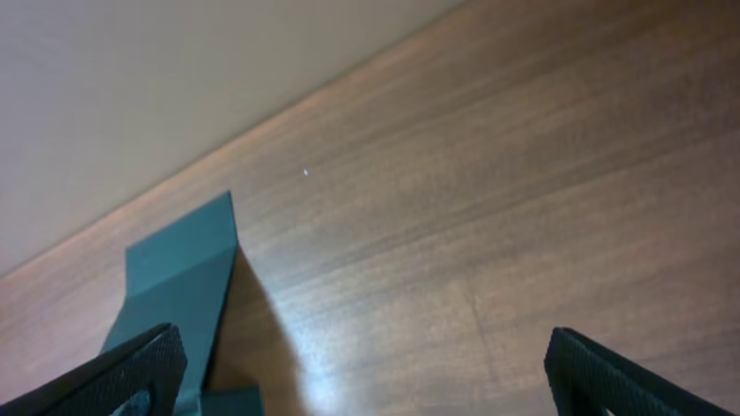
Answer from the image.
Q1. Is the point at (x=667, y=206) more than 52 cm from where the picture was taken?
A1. no

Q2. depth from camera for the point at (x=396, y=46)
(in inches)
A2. 18.0 in

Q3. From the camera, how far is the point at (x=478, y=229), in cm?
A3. 35.0 cm

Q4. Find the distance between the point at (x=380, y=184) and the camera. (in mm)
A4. 407 mm

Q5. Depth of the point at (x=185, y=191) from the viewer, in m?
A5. 0.534 m

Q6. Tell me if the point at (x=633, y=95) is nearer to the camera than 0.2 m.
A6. no

